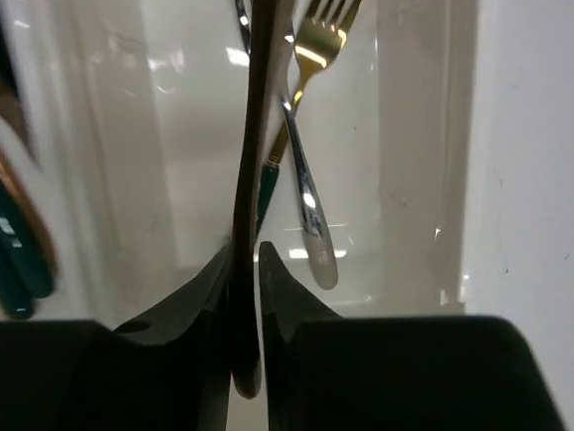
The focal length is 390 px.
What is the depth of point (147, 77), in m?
0.203
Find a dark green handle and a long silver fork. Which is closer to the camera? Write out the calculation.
Dark green handle: at (7, 221), depth ≈ 20.8 cm
Long silver fork: at (318, 246), depth ≈ 23.2 cm
Comparison: 20.8 < 23.2
Answer: dark green handle
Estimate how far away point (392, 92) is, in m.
0.196
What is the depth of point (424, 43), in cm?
15.4
